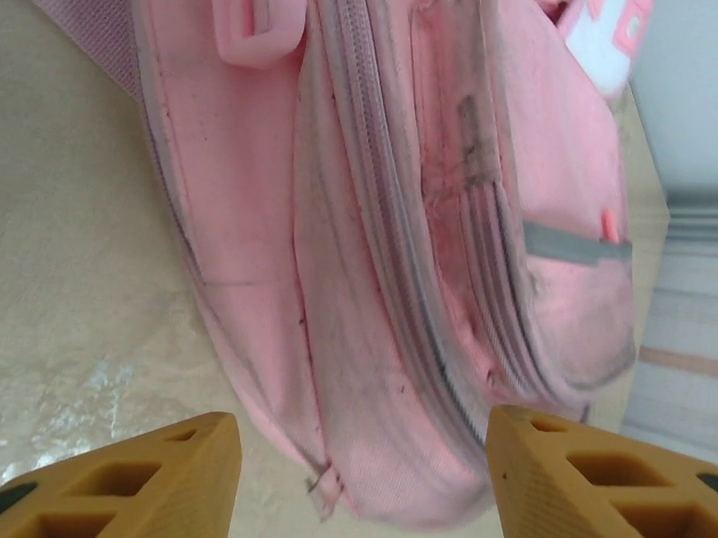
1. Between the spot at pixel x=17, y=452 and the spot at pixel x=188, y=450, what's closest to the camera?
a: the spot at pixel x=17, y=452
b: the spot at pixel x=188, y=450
b: the spot at pixel x=188, y=450
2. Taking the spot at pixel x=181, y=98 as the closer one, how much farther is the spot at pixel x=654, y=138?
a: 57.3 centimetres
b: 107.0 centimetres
a: 57.3 centimetres
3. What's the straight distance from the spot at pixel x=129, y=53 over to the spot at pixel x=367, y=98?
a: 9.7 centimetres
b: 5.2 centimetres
a: 9.7 centimetres
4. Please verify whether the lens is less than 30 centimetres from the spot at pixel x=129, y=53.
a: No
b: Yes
b: Yes
